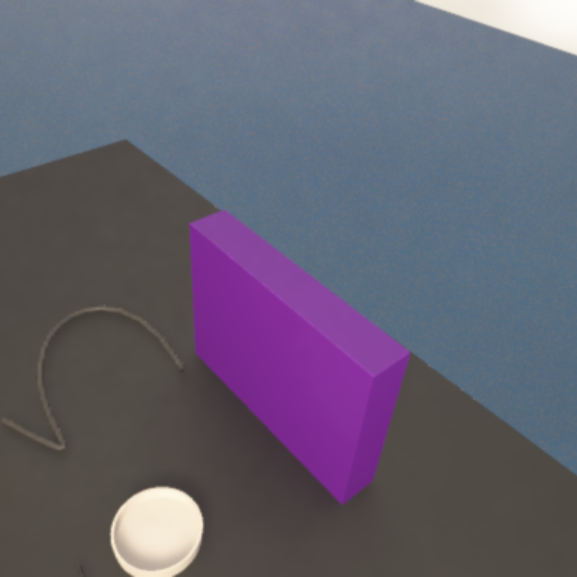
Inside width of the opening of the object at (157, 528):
0.07 m
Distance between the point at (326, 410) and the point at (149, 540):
0.19 m
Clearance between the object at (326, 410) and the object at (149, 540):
0.11 m
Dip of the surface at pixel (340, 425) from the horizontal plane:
90 deg
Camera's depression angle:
41 deg
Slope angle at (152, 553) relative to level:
0 deg
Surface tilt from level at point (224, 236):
0 deg
